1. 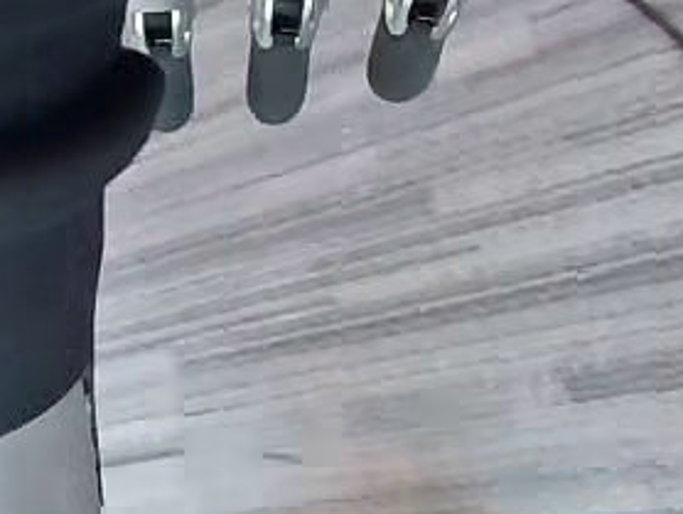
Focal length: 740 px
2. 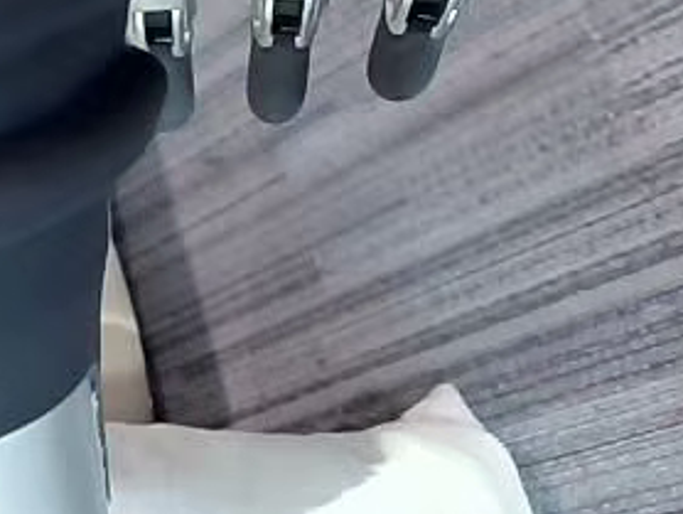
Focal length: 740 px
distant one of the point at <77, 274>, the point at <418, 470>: The point at <418, 470>.
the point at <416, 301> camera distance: 60.4 centimeters.
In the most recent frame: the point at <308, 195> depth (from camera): 65.6 centimeters.
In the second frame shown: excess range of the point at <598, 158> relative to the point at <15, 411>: 50.9 centimeters.
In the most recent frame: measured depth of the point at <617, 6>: 58.2 centimeters.
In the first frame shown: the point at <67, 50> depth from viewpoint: 5.3 centimeters.
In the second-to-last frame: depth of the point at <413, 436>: 61.2 centimeters.
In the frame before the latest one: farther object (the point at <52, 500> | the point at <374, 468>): The point at <374, 468>.
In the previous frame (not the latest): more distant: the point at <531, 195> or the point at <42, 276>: The point at <531, 195>.
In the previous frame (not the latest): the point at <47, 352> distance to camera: 6.3 centimeters.
